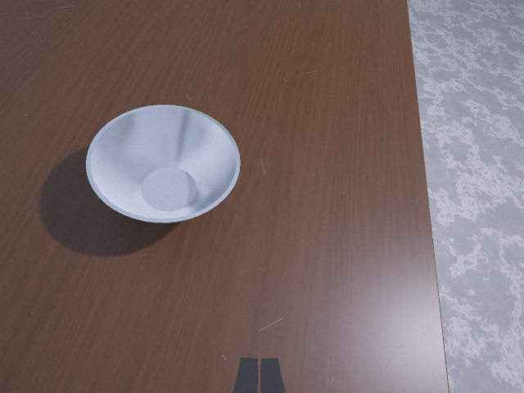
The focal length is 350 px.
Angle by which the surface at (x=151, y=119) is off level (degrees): 59
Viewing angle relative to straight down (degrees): 34
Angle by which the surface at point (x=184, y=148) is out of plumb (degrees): 38
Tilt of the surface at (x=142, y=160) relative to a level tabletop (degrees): 51
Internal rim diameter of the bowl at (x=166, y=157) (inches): 3.8
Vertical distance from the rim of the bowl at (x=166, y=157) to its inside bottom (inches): 1.5
